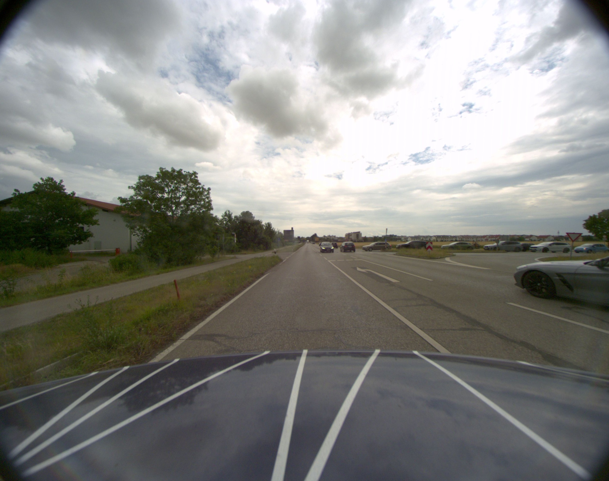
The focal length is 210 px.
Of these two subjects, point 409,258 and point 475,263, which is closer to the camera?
point 475,263

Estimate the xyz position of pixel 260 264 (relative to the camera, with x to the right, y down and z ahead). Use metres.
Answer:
(-3.24, 1.54, 15.47)

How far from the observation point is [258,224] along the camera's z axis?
44466mm

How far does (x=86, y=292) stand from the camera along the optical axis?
843cm

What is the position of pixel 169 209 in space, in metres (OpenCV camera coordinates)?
(-11.97, -2.94, 18.76)

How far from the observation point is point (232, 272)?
12.4m

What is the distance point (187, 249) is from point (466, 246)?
37.8m

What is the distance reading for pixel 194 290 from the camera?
318 inches

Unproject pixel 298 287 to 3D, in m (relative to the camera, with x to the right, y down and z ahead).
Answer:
(-0.29, 1.70, 8.11)

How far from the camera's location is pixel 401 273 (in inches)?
426

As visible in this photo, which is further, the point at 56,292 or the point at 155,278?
the point at 155,278

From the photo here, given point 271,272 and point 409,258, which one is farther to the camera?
point 409,258

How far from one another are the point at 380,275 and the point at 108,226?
4164 centimetres

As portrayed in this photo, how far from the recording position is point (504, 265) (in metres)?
13.6

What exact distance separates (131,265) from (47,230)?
1948 cm

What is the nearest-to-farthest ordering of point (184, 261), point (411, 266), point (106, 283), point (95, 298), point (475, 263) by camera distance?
point (95, 298) → point (106, 283) → point (411, 266) → point (475, 263) → point (184, 261)

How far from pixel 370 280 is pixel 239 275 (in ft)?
20.0

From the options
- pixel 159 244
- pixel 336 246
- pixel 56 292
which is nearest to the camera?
pixel 56 292

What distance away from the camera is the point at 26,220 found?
2101 centimetres

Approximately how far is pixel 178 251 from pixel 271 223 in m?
51.3

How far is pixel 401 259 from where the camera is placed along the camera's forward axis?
18.2 meters

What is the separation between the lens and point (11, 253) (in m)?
18.4

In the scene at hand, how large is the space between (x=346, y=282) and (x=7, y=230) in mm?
30879
